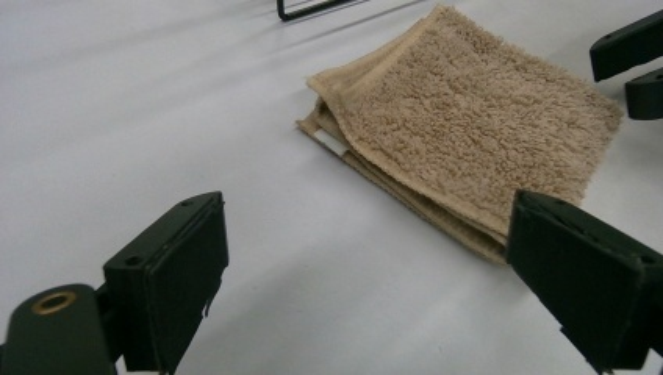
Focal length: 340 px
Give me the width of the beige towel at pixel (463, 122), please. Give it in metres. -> approx. 0.123 m
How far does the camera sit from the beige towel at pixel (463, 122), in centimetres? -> approx. 16.5 cm
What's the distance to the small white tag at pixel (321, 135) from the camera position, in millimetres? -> approx. 167 mm
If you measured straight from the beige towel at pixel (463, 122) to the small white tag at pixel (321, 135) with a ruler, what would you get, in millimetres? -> approx. 70 mm
